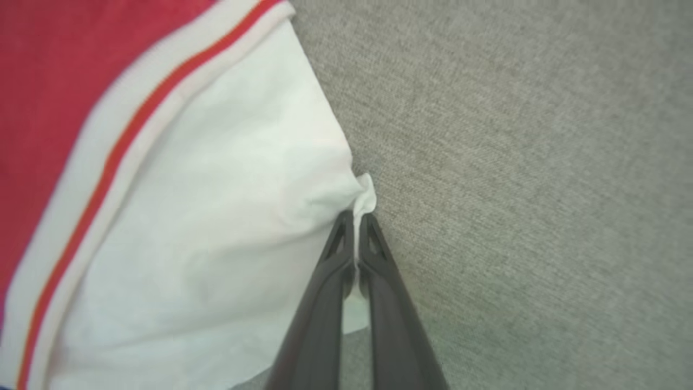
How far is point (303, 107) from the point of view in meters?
0.090

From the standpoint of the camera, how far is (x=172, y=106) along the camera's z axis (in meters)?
0.093

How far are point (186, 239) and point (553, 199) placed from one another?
5.24 inches

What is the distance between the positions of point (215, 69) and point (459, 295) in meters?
0.116

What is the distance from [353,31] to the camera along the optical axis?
0.086 metres

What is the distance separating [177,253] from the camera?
0.099 m

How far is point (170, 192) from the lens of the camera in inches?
3.98

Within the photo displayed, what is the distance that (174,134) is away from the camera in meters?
0.097

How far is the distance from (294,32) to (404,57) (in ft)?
0.123

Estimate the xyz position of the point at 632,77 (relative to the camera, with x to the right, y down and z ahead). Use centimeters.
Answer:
(9.9, -4.0, 8.6)

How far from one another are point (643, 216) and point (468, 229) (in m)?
0.065

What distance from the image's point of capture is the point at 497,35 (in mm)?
85

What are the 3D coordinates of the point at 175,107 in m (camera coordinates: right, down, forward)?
(-0.060, -0.031, 0.093)

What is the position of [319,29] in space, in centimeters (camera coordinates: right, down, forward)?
(-0.9, -5.4, 8.6)

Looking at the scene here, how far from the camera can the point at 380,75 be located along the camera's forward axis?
0.286 feet

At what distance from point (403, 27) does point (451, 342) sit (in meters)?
0.112

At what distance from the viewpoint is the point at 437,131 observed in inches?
3.48

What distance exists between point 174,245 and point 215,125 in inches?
1.89
